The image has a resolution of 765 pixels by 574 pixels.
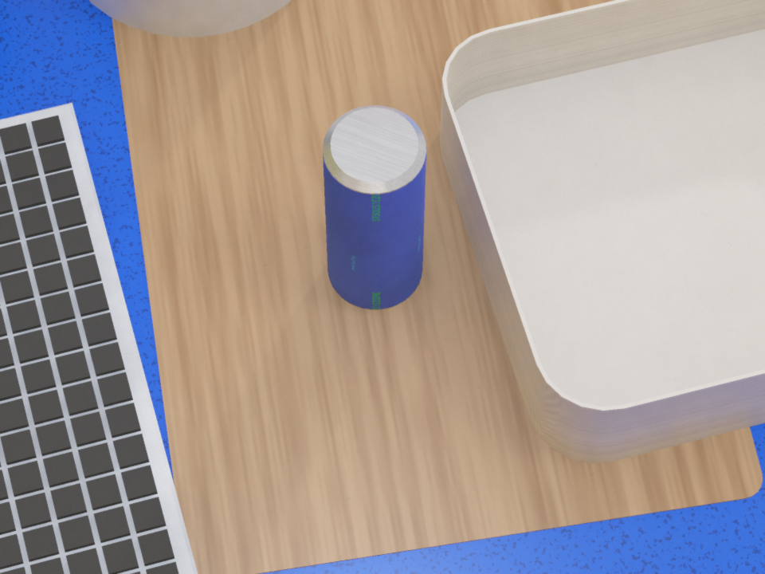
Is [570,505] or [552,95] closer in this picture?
[570,505]

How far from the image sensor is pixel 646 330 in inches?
50.83

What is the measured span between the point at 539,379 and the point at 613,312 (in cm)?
9.8

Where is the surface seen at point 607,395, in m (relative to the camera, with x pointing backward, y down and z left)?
(-1.272, 0.059, -0.122)

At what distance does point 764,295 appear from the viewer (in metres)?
1.30

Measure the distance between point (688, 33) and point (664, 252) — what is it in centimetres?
14.1

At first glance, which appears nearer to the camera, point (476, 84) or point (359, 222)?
point (359, 222)

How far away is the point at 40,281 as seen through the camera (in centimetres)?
129.1

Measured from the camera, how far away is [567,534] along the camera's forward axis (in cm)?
123.7

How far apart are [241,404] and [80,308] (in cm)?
10.4

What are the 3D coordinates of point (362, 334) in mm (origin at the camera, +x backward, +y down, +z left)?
(-1293, 26, 11)

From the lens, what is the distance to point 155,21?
4.515 feet

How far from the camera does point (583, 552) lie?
4.044 ft

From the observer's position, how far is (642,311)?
51.05 inches

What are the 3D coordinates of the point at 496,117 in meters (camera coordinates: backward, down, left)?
(-1.357, -0.098, -0.066)

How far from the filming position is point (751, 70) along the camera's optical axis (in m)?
1.37

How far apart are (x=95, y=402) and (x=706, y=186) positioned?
1.206 ft

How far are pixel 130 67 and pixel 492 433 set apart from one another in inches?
12.41

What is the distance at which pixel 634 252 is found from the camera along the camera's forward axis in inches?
51.76

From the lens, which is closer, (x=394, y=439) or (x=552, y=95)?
(x=394, y=439)

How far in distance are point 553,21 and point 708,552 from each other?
311 mm
